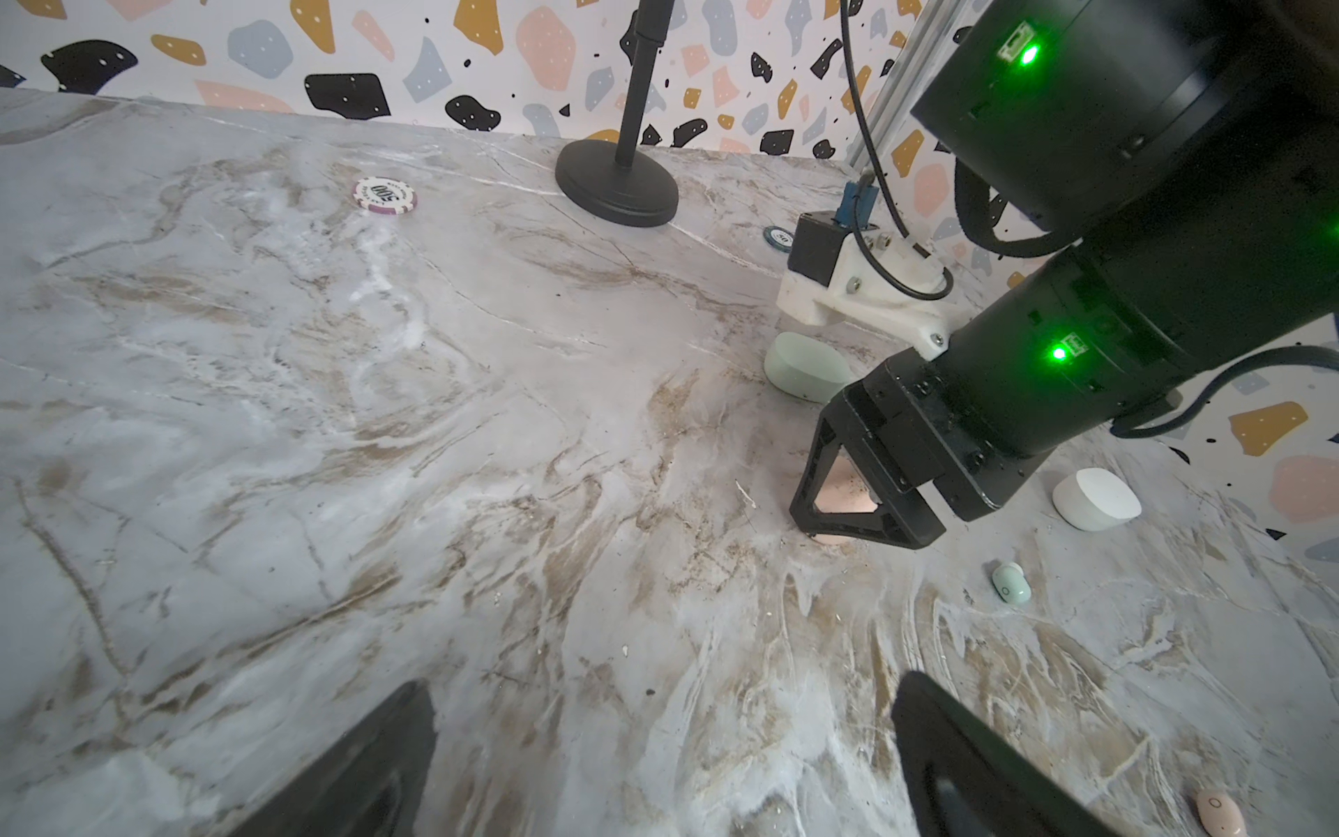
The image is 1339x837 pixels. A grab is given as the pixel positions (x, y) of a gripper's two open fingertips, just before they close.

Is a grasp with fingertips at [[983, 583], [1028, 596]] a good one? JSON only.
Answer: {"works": true}

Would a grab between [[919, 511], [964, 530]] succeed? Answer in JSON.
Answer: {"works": false, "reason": "misses"}

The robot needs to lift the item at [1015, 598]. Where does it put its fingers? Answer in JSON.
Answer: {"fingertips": [[961, 559], [1046, 619]]}

